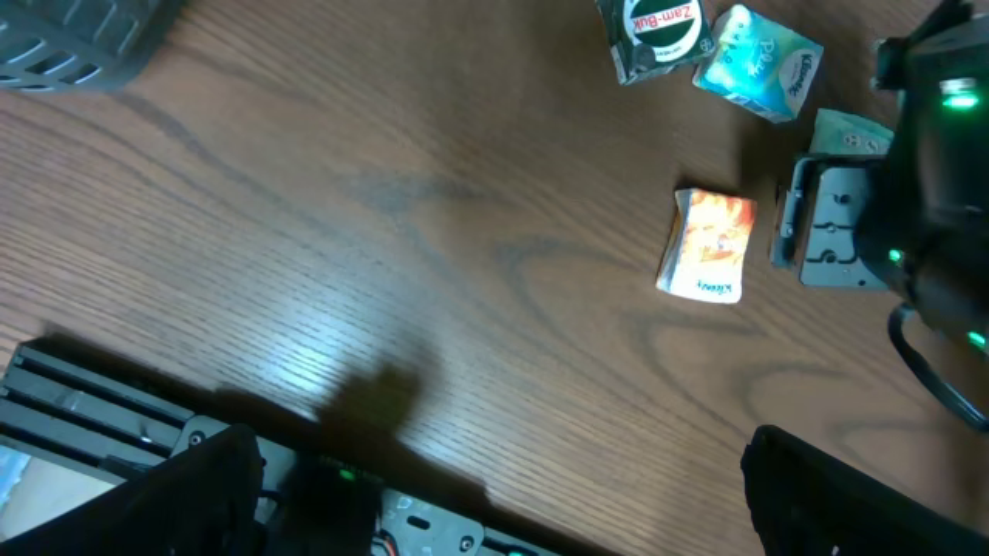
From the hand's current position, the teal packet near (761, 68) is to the right.
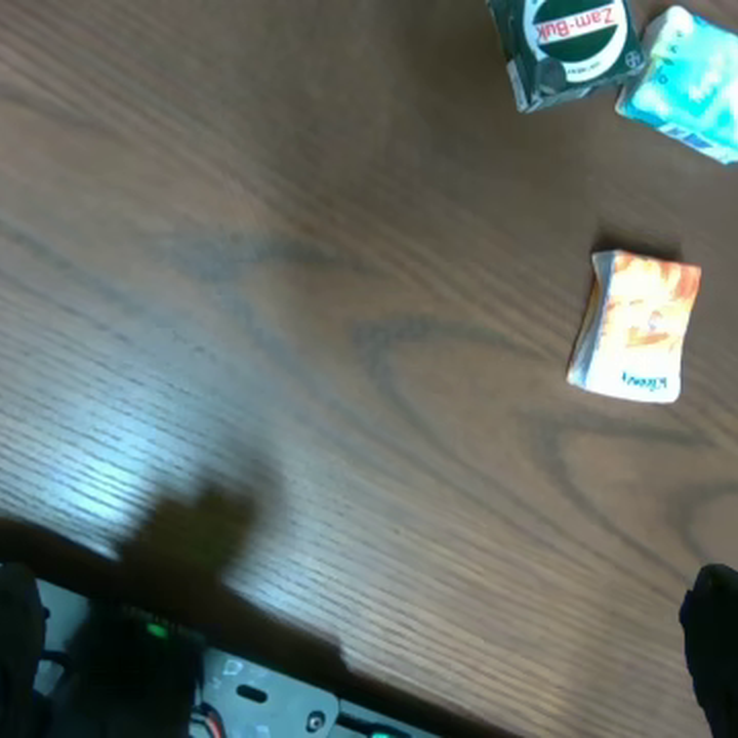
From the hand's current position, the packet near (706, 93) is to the right.
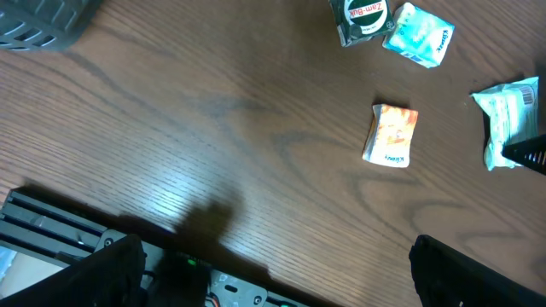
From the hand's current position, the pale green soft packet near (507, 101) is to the right.
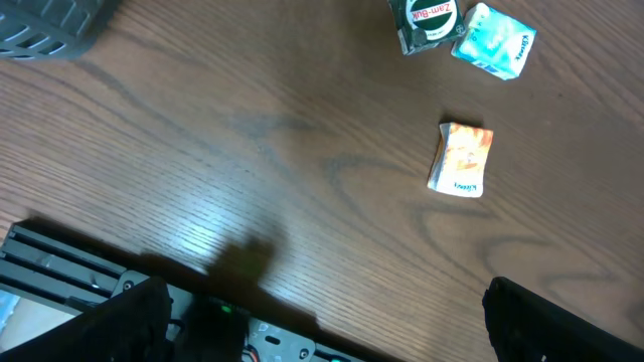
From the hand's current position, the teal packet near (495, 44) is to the right.
